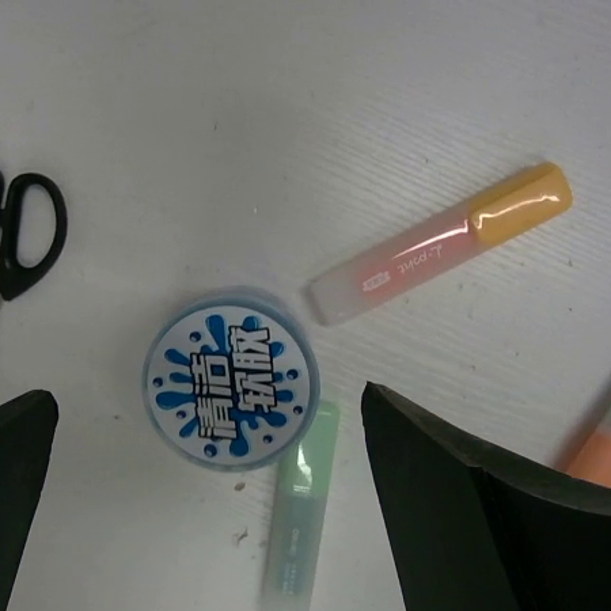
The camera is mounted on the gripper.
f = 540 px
### In the camera view, which side of the green marker at (307, 467), left or right, faces toward the gripper?
left

### To bring the green marker at (307, 467) horizontally closer to the pink-orange marker at (530, 197), is moving it leftward in the image the wrong way?
yes

### Could a small rightward step, from the camera's view, help line the gripper up with the pink-orange marker at (530, 197)?
yes

